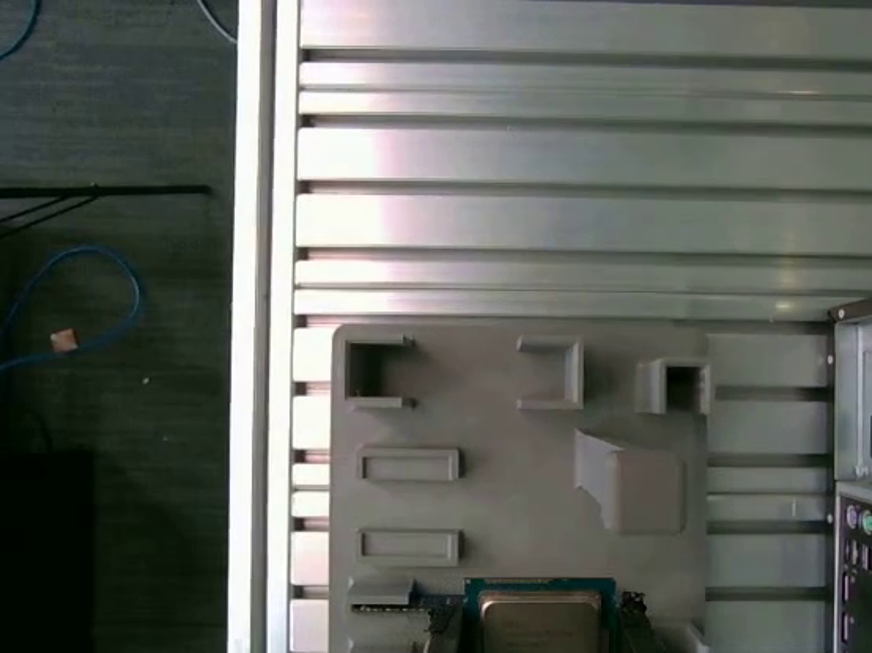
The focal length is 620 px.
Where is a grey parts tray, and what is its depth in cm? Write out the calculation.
Location: (526, 447)
Edge pixels: (331, 501), (704, 501)
Span in the image = 704 − 331 = 373 px
Real span ≈ 21.6 cm
Depth = focal length × real span / span in the image = 620 × 21.6 / 373 = 35.9 cm
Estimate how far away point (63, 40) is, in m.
1.224
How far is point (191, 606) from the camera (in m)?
1.192
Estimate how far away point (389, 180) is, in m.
0.369
